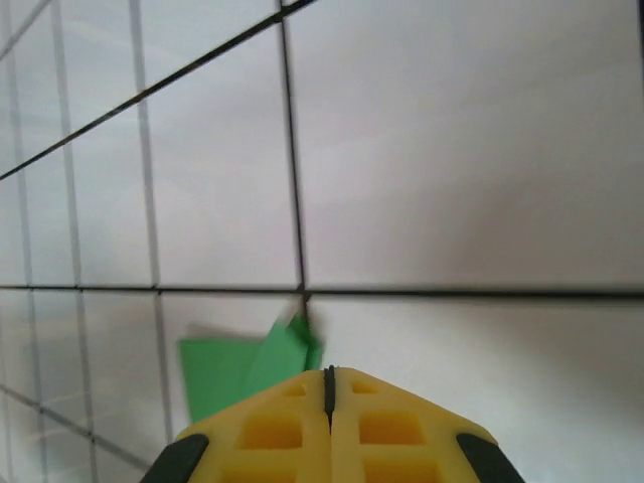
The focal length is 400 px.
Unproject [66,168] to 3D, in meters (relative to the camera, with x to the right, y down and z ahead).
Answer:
(-0.173, -0.052, 0.267)

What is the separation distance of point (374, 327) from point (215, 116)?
4.30 inches

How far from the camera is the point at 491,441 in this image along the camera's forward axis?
6.1cm

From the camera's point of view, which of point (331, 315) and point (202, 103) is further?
point (202, 103)

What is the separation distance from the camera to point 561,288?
93 mm

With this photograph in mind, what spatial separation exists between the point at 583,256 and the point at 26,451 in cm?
45.8

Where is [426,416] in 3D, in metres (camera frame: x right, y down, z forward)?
(0.018, 0.029, 0.068)

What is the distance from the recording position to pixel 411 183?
0.115 meters

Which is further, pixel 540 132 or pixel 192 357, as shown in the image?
pixel 192 357

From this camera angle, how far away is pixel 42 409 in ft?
1.060

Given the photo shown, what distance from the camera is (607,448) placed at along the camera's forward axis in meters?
0.089

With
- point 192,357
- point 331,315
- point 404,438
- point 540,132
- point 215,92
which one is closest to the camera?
point 404,438

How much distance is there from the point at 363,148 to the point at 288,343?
2.83 inches

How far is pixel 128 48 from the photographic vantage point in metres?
0.208

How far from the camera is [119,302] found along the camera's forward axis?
0.230 metres

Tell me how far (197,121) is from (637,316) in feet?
0.550

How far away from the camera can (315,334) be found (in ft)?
0.459

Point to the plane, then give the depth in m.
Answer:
(242, 367), 0.164 m
